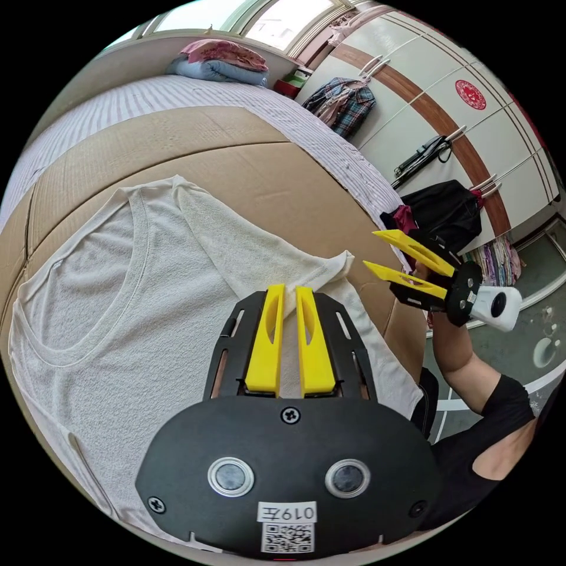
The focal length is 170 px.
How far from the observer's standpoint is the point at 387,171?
1605 millimetres

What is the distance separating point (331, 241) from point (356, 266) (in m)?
0.094

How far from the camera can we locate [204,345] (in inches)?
7.81

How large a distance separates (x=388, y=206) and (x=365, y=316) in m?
0.853

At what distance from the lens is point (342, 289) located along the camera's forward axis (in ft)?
1.115

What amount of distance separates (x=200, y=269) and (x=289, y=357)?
191 millimetres

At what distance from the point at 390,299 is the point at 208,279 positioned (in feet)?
1.599

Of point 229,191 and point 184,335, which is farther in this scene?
point 229,191

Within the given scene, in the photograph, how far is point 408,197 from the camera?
5.052 ft

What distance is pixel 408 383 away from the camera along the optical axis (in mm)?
386

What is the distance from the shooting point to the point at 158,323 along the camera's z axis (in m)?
0.177

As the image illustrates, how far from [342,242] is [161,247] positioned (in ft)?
1.318

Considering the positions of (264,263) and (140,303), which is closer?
(140,303)

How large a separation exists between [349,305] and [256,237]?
0.762ft

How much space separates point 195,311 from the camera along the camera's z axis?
20.6 cm

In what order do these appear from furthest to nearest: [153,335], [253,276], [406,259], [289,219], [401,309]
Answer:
[406,259], [401,309], [289,219], [253,276], [153,335]

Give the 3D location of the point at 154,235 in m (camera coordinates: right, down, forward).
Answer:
(-0.201, -0.080, 0.202)

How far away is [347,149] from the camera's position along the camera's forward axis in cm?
92.8

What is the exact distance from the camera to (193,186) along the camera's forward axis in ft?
0.780

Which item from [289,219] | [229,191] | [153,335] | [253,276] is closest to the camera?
[153,335]

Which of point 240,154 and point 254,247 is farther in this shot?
point 240,154

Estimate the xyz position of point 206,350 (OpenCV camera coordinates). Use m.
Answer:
(-0.104, 0.083, 0.197)

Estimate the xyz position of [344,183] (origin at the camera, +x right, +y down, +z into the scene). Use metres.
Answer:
(0.267, -0.471, 0.638)
